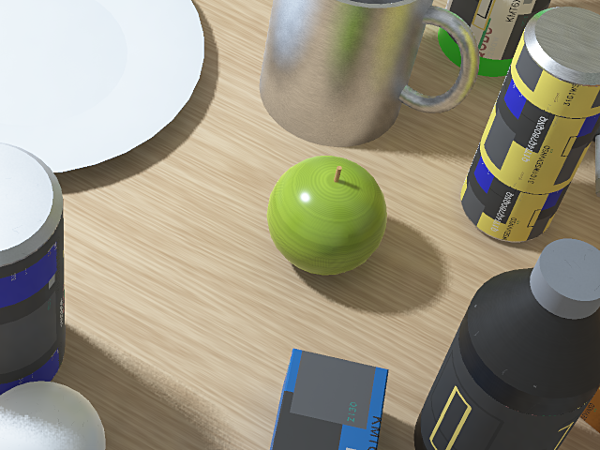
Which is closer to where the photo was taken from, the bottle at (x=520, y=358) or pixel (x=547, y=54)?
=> the bottle at (x=520, y=358)
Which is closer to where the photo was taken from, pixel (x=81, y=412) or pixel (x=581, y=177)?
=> pixel (x=81, y=412)
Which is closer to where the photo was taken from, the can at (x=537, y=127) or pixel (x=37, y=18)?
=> the can at (x=537, y=127)
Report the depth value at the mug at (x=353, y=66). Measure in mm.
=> roughly 660 mm
